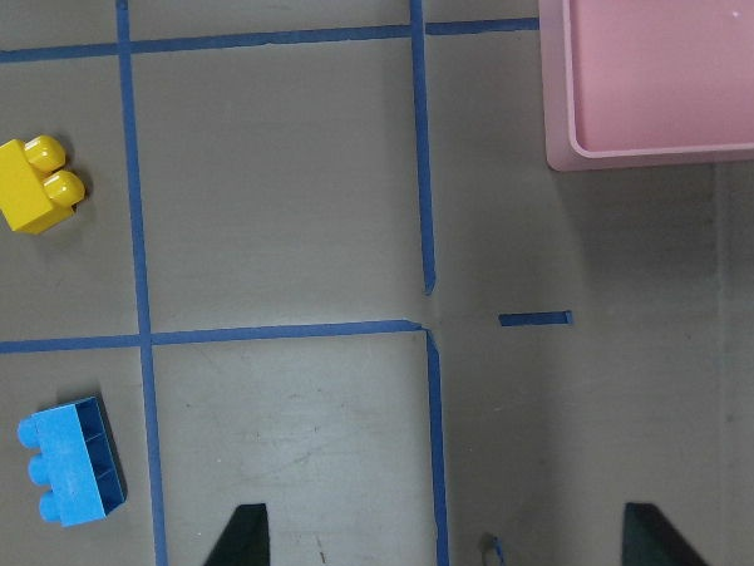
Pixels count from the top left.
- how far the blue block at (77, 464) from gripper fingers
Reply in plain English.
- The Euclidean distance from the gripper fingertips to the blue block at (77, 464) is 41.3 centimeters.
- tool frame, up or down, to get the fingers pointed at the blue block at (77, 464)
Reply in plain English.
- For pointing at the blue block at (77, 464), the required vertical shift in the gripper's frame is down.
